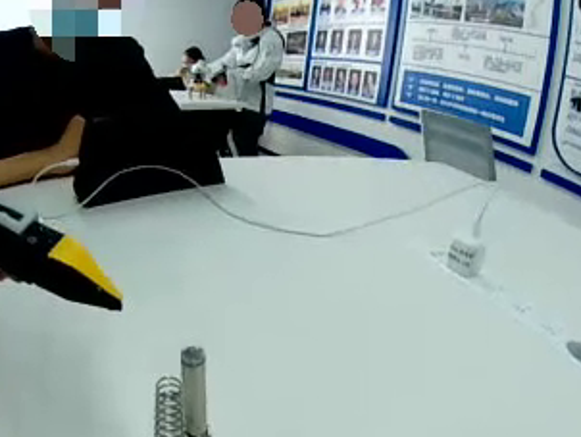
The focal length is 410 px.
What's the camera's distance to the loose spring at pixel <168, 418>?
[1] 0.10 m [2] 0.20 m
2
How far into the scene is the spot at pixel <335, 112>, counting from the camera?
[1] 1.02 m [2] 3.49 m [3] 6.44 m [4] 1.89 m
2
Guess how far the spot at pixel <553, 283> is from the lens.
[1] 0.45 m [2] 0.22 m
1
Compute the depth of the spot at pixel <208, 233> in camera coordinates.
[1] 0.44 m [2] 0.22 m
1
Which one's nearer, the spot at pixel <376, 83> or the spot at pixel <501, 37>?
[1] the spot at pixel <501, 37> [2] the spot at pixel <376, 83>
1
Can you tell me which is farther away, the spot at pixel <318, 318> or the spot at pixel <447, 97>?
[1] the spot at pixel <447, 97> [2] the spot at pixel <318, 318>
1
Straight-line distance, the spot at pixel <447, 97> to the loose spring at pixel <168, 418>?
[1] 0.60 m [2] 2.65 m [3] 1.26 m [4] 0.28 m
2
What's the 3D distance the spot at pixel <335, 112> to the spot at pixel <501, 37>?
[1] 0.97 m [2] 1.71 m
2
